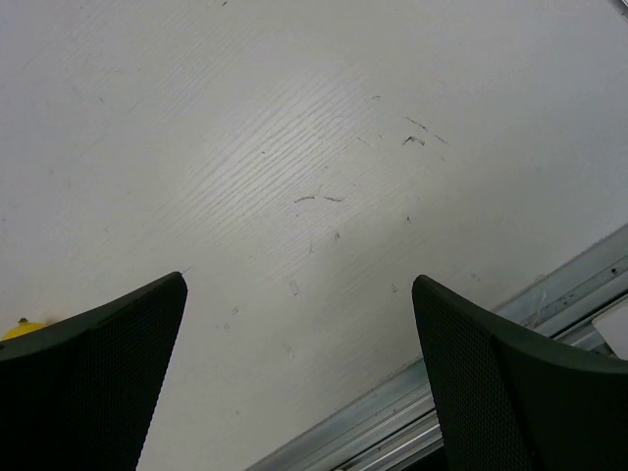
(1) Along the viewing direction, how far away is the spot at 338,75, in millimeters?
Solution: The camera is 270 millimeters from the spot at 338,75.
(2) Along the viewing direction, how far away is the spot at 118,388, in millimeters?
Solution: The camera is 101 millimeters from the spot at 118,388.
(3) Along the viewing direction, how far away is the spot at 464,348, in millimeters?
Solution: The camera is 99 millimeters from the spot at 464,348.
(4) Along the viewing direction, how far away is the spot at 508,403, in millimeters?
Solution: The camera is 77 millimeters from the spot at 508,403.
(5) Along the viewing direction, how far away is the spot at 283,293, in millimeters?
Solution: The camera is 287 millimeters from the spot at 283,293.
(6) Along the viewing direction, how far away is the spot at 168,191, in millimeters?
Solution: The camera is 300 millimeters from the spot at 168,191.
